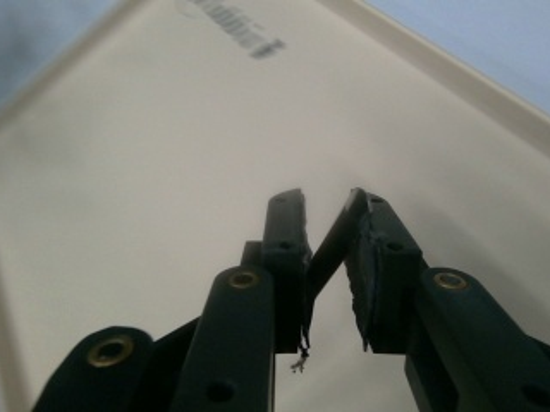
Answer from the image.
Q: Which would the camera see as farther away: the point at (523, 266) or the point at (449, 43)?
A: point at (449, 43)
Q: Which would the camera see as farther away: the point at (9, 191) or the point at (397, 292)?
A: point at (9, 191)
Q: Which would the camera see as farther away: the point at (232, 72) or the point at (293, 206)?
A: point at (232, 72)
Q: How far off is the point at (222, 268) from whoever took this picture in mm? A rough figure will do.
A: 180
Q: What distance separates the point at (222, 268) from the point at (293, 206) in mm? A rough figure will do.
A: 93
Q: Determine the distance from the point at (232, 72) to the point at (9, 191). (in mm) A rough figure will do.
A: 174
